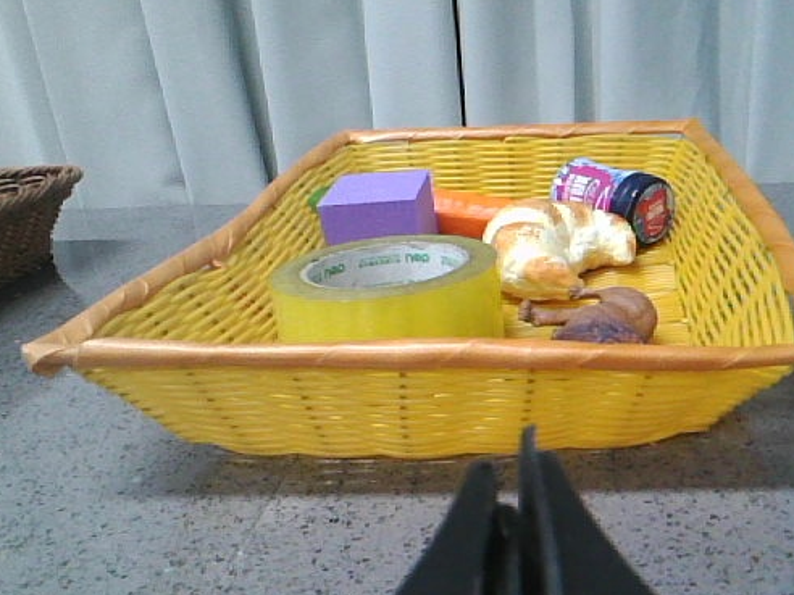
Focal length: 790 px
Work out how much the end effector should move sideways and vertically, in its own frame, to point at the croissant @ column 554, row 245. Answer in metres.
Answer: 0.026 metres right, 0.060 metres down.
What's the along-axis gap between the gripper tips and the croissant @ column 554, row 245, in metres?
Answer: 0.346 metres.
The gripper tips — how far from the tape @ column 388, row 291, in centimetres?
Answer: 23.8 centimetres.
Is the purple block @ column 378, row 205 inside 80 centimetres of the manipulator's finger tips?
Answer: Yes.
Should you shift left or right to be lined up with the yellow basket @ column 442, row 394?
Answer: Left.
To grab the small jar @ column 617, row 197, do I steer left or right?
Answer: Right.
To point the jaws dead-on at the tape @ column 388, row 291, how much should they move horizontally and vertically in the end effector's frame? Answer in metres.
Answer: 0.053 metres left, 0.046 metres down.
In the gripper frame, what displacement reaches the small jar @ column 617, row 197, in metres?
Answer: 0.070 metres right, 0.046 metres down, 0.409 metres forward.
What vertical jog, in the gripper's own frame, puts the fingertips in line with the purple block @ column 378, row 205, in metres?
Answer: 0.040 metres down.
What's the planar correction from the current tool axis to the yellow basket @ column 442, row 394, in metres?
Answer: 0.025 metres left, 0.060 metres down.
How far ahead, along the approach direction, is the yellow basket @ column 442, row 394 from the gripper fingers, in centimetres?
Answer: 15.8 centimetres.
